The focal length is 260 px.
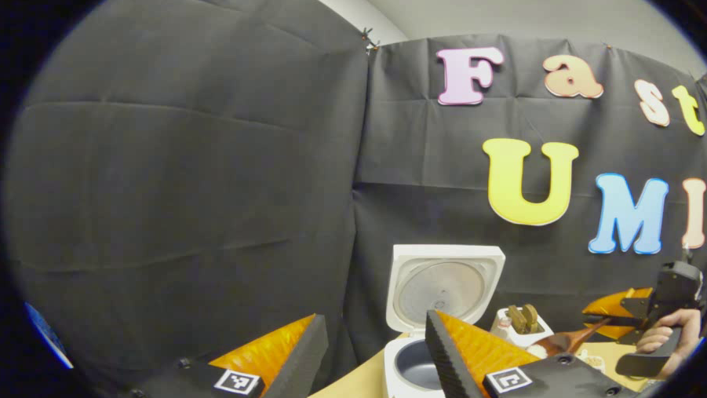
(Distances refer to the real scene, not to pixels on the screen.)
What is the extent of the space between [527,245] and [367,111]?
0.964 meters

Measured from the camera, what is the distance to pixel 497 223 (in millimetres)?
789

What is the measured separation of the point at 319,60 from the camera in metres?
0.914

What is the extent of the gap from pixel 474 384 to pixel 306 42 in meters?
1.156

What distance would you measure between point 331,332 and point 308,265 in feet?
1.288

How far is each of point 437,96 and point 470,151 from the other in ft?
1.111

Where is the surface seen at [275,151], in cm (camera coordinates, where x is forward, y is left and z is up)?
(78.0, 25.5, 17.7)

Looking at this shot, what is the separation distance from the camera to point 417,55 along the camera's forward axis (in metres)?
1.055

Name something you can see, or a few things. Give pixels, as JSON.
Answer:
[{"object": "spoon", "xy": [566, 341]}, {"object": "white rice cooker", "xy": [413, 396]}]

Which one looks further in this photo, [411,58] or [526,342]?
[411,58]

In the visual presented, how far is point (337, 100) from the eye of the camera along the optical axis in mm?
1013

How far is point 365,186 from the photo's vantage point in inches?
43.57

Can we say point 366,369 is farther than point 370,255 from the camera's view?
No

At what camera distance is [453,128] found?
0.918 meters

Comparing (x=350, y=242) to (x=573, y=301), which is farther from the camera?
(x=350, y=242)

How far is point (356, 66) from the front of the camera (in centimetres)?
111.8

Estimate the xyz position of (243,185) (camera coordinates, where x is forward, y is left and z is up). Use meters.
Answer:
(0.691, 0.325, 0.045)

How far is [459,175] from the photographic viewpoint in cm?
88.4
